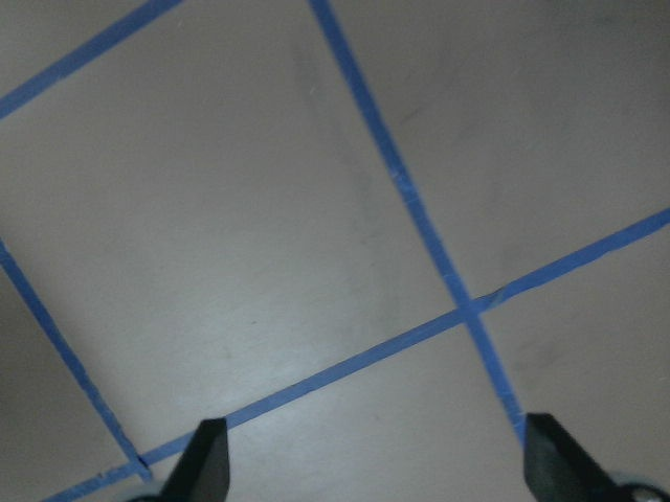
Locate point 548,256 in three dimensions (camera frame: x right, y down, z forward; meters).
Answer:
(0.125, 0.006, 0.293)

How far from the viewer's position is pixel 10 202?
0.298m

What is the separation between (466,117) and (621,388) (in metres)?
0.201

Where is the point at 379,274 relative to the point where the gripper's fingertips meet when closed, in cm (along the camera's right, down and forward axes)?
(1.3, -4.3, 14.0)

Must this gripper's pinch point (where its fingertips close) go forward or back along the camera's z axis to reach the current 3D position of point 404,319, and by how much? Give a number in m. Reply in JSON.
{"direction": "forward", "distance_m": 0.146}

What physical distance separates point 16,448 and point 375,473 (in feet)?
0.828

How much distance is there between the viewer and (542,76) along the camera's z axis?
0.270 m

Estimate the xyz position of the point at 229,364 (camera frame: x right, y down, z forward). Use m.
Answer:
(-0.073, 0.077, 0.317)

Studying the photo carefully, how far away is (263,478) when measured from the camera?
336mm

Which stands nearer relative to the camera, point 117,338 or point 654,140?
point 654,140

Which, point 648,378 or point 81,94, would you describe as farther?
point 648,378

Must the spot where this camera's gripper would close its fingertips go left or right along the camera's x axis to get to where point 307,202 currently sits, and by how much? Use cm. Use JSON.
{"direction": "left", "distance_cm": 3.1}

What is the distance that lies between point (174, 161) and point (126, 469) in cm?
21.9

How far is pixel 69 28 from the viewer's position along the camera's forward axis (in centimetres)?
27.4

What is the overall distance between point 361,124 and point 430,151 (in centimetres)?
4.3

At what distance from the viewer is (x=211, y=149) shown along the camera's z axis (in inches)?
11.27

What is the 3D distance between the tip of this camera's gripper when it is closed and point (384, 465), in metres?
0.193

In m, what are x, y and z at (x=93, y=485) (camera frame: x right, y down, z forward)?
(-0.176, 0.170, 0.342)

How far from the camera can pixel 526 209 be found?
0.287 m

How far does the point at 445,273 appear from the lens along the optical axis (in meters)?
0.298

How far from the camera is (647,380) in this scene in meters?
0.309

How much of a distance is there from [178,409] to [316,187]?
177mm

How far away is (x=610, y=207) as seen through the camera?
28.5 centimetres

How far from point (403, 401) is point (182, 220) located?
0.601 feet
